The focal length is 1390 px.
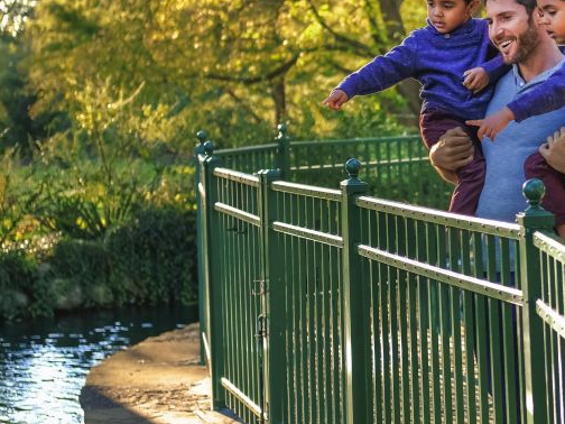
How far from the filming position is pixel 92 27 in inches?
1244

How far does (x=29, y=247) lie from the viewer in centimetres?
1592

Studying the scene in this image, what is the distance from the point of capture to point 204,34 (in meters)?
25.0

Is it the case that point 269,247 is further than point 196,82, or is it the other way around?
point 196,82

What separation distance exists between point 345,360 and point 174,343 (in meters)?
5.02

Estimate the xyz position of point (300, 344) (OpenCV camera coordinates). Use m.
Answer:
(0.08, 0.58, 6.13)

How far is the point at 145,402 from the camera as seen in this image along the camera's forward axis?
8.27 meters

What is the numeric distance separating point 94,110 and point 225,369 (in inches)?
436

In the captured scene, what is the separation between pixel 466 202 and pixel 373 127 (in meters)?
14.6

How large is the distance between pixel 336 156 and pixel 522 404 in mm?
8533

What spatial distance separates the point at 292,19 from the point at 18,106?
913 inches

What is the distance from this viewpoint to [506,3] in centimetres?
476

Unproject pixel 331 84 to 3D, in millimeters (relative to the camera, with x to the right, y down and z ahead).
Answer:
(1082, -2823, 30884)

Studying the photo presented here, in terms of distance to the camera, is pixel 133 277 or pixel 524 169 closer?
pixel 524 169

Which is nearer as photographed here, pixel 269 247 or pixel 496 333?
pixel 496 333

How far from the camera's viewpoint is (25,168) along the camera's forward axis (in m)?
18.6

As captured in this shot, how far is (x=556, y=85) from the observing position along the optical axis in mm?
4372

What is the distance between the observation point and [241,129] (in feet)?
63.7

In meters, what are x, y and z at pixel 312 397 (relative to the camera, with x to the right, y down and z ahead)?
(0.13, 0.81, 6.05)

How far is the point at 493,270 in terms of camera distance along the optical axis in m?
3.97

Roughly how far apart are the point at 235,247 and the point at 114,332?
23.0ft

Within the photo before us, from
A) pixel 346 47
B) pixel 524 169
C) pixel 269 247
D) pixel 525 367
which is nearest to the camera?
pixel 525 367

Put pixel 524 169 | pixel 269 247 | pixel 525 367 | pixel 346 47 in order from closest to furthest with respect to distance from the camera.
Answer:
pixel 525 367
pixel 524 169
pixel 269 247
pixel 346 47
